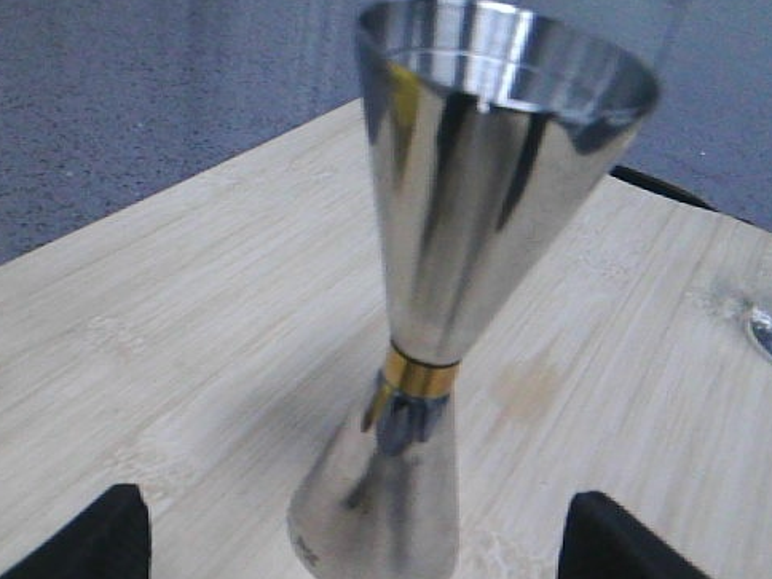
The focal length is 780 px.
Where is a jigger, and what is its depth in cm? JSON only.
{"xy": [500, 112], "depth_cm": 10.0}
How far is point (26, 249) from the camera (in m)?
0.274
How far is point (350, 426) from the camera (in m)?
0.169
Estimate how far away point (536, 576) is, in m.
0.185
